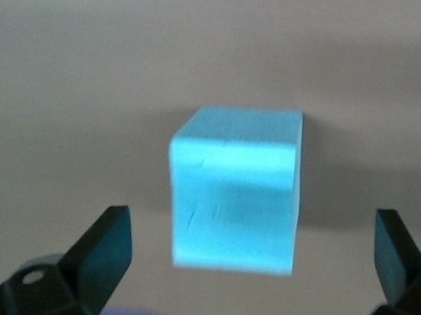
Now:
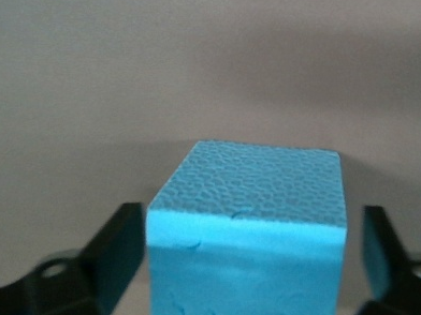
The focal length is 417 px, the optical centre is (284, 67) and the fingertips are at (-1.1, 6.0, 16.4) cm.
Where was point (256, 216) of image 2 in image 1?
[240, 140]
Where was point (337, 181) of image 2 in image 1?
[297, 126]
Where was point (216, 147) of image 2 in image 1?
[216, 108]
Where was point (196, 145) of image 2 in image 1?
[201, 108]
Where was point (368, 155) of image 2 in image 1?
[325, 115]
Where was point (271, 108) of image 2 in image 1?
[253, 81]
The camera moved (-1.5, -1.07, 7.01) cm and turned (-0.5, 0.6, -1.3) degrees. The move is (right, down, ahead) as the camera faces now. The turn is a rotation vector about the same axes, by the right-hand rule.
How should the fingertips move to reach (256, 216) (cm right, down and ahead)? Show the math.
In image 1: (240, 140)
Lens distortion: small
With the camera's turn undone = (240, 140) rotated by (0.5, -0.6, 1.3) degrees = (234, 135)
Shift in y = 135 - 216 = -81 px
Pixels from centre = 135 - 67 = 68 px
Depth = (focal length · move down - pixels from centre · move ahead) / shift = (417 · (-1.07) - 68 · 7.01) / (-81) = (-446.19 - 476.68) / (-81) = -922.87 / (-81) = 11.4 cm
Right of the camera = (x - centre x) · depth / focal length = (256 - 284) · 11.4 / 417 = -0.8 cm
Down from the camera = (y - centre y) · depth / focal length = (216 - 67) · 11.4 / 417 = 4.1 cm
Offset = (right, down, depth) - fingertips = (-0.8, 4.1, 11.4) - (-1.1, 6.0, 16.4) = (0.3, -1.9, -5.0) cm
Would the fingertips close on that exact spot? no
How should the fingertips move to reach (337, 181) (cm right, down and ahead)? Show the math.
In image 1: (297, 126)
Lens distortion: small
With the camera's turn undone = (297, 126) rotated by (0.5, -0.6, 1.3) degrees = (291, 123)
Shift in y = 123 - 181 = -58 px
Pixels from centre = 123 - 67 = 56 px
Depth = (focal length · move down - pixels from centre · move ahead) / shift = (417 · (-1.07) - 56 · 7.01) / (-58) = (-446.19 - 392.56) / (-58) = -838.75 / (-58) = 14.5 cm
Right of the camera = (x - centre x) · depth / focal length = (337 - 284) · 14.5 / 417 = 1.8 cm
Down from the camera = (y - centre y) · depth / focal length = (181 - 67) · 14.5 / 417 = 4.0 cm
Offset = (right, down, depth) - fingertips = (1.8, 4.0, 14.5) - (-1.1, 6.0, 16.4) = (2.9, -2.0, -1.9) cm
Would the fingertips close on that exact spot? no
